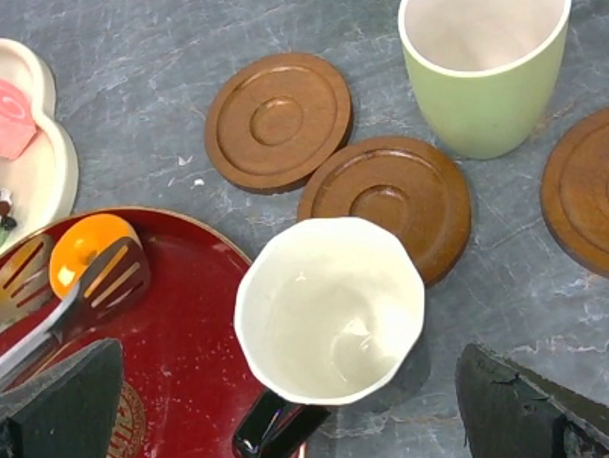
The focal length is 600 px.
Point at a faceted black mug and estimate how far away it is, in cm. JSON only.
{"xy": [329, 317], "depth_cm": 26.4}
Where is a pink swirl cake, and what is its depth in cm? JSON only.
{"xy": [2, 117], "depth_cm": 46.5}
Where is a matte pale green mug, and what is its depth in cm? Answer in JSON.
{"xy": [487, 41], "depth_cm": 34.9}
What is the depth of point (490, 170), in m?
0.370
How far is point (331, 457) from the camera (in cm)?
34.6
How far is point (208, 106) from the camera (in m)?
0.455
